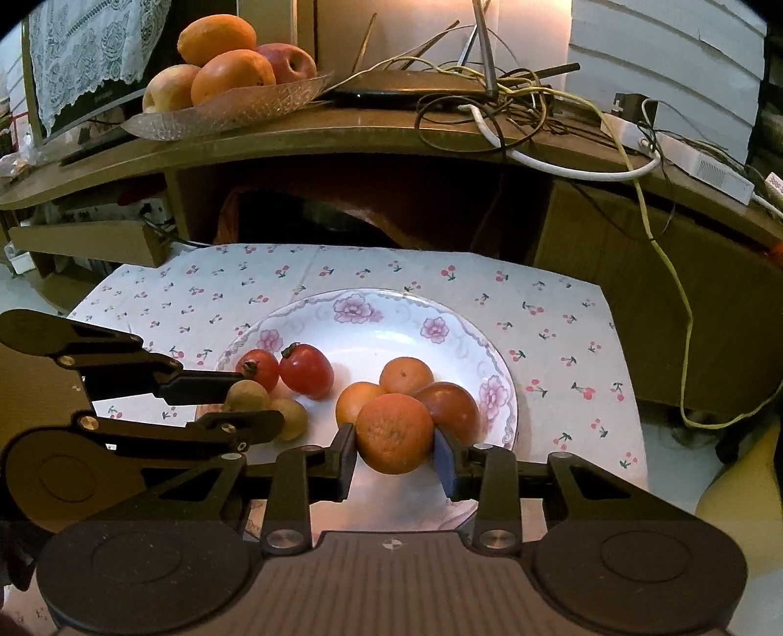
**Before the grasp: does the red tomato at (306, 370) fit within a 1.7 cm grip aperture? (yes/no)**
No

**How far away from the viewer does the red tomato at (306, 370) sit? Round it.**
20 cm from the camera.

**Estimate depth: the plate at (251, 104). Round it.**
Approximately 25 cm.

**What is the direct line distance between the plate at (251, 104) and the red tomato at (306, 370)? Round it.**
approx 24 cm

